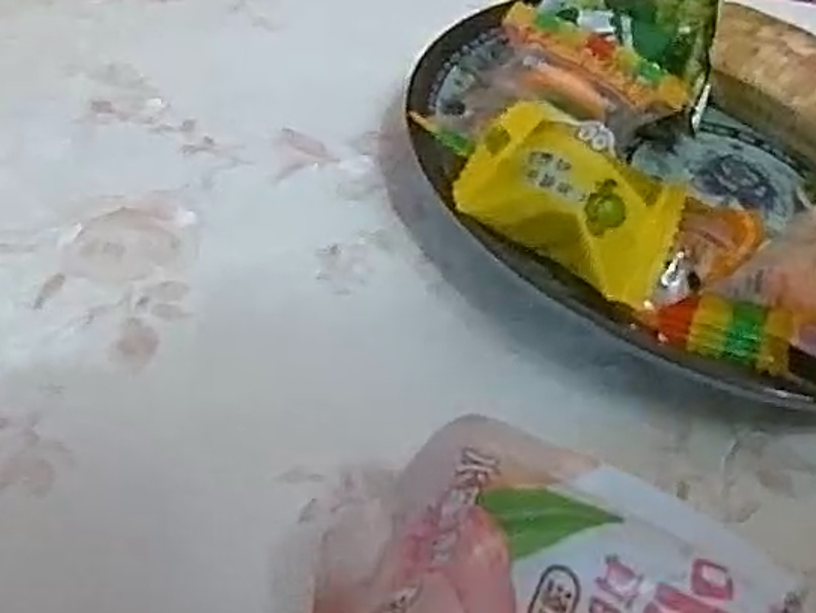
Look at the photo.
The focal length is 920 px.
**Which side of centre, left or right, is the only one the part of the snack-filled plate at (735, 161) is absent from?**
Left

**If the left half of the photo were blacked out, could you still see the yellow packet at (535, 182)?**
Yes

